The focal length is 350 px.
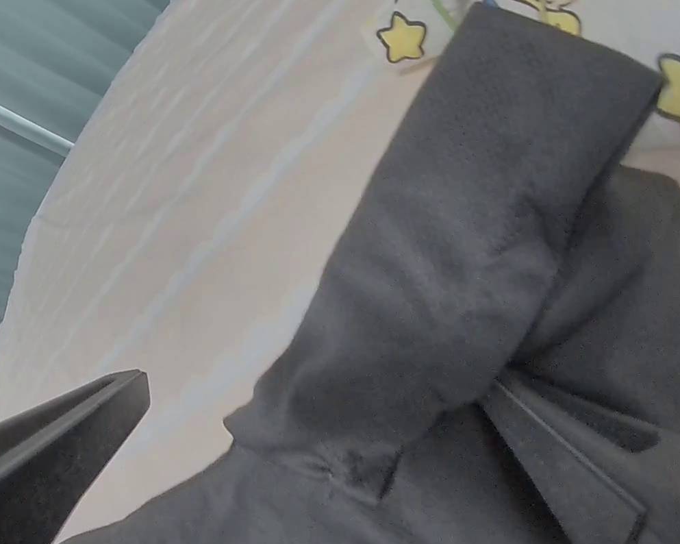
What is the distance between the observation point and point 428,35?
0.112 m

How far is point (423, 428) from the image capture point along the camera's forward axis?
0.314ft

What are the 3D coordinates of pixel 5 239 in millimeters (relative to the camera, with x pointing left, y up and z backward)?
(1564, 75, -1247)

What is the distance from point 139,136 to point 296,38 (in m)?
0.277

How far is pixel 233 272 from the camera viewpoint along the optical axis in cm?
18.5

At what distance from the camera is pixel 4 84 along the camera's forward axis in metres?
0.807

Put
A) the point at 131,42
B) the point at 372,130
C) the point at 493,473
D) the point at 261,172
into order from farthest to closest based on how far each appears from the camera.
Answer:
the point at 131,42
the point at 261,172
the point at 372,130
the point at 493,473

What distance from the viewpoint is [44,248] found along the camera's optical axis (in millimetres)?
613

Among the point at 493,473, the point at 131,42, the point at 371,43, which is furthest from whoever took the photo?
the point at 131,42

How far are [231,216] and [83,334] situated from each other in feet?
0.797

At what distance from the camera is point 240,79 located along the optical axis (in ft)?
0.812

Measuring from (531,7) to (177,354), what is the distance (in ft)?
0.755

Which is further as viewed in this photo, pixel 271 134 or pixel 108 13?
pixel 108 13

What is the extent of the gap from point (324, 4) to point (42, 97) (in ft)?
4.449

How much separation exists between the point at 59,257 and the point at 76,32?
0.947 m

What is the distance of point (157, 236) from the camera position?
0.841 feet

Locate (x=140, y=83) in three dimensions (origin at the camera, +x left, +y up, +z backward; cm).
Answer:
(34.7, 31.6, -49.7)

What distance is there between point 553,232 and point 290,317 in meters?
0.107

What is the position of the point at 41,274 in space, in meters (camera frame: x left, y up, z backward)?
(0.573, -0.031, -0.554)

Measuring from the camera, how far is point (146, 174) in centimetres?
31.5

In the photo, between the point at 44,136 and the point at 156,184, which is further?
the point at 44,136

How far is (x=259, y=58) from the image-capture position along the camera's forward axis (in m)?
0.239

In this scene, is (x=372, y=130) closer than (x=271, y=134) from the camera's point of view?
Yes
